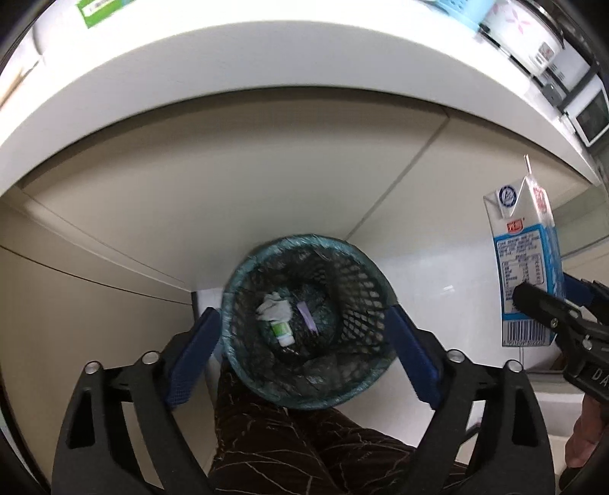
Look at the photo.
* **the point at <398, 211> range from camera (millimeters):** 347
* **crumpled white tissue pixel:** <272, 310>
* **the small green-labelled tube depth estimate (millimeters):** 540
